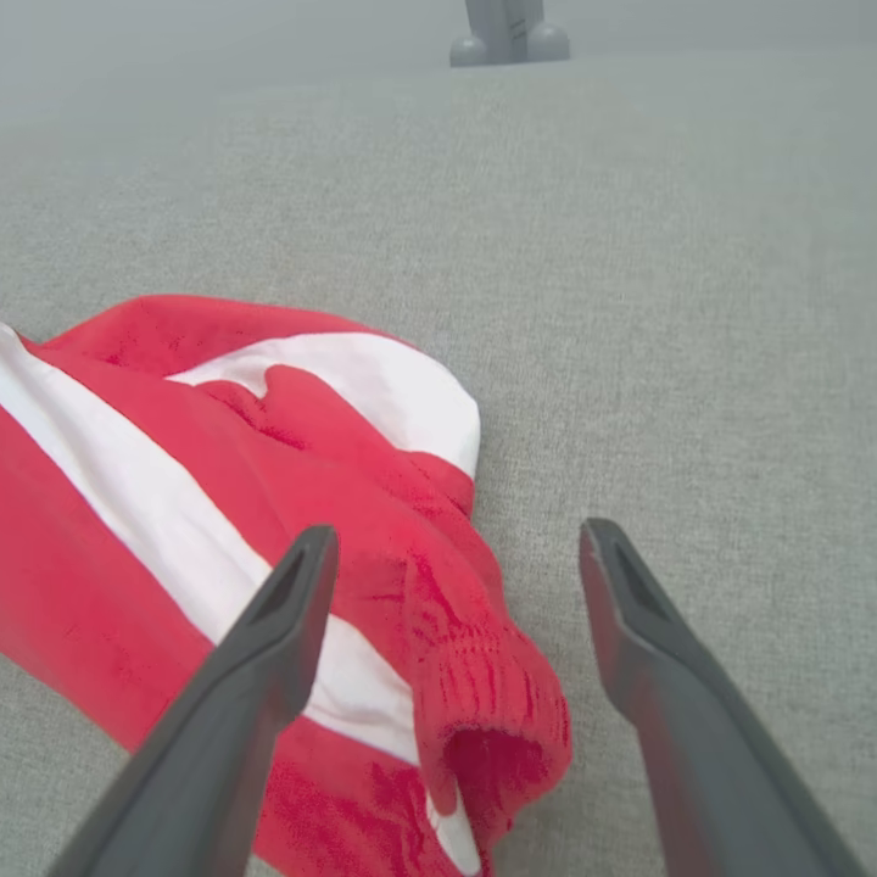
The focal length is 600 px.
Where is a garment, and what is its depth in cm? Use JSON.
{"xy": [106, 467], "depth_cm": 18.9}
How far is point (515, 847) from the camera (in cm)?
15.8
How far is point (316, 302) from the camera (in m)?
0.257
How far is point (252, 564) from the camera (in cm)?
16.4
